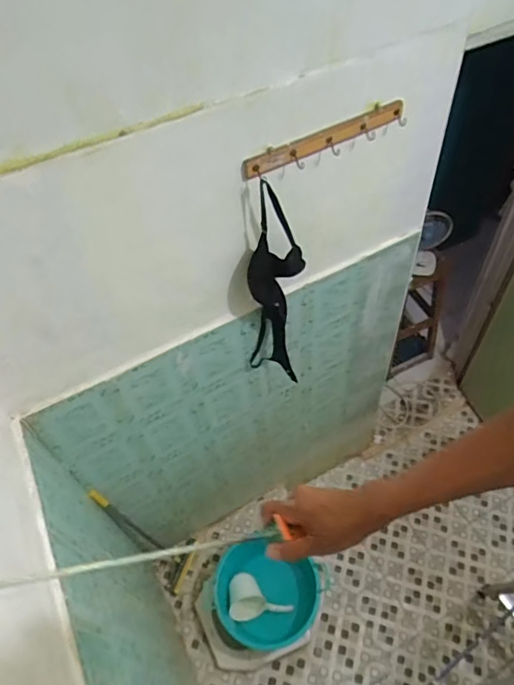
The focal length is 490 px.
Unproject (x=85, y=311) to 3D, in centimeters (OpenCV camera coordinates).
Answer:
(-37.1, -6.7, 107.0)

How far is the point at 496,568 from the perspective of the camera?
229.6 centimetres

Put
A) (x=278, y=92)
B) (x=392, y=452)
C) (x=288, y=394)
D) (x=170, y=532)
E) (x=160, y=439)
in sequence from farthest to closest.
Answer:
(x=392, y=452) → (x=170, y=532) → (x=288, y=394) → (x=160, y=439) → (x=278, y=92)

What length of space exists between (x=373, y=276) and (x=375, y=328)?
0.273 meters

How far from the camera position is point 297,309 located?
144.2 cm

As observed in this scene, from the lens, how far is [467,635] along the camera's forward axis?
2119 mm

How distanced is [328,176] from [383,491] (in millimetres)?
882

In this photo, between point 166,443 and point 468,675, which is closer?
point 166,443

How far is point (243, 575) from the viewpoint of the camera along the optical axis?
1992 millimetres

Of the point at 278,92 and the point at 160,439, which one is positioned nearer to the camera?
the point at 278,92

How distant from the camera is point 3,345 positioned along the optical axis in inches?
40.37

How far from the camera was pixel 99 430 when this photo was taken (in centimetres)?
136.3

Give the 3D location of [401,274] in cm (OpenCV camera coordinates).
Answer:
(47.1, -22.2, 160.7)

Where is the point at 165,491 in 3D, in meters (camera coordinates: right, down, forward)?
(-0.331, 0.539, 1.785)

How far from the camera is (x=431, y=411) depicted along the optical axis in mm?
2731

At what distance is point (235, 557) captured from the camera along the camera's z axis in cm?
200.8

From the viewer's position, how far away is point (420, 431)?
2673 millimetres

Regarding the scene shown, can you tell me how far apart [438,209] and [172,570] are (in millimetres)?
1910

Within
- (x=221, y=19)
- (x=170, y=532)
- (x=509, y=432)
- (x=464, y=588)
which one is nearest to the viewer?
(x=509, y=432)

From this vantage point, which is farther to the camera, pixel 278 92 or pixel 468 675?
pixel 468 675

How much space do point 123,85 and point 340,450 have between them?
2.031 m

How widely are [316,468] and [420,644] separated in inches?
33.20

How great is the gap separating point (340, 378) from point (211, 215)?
999 mm
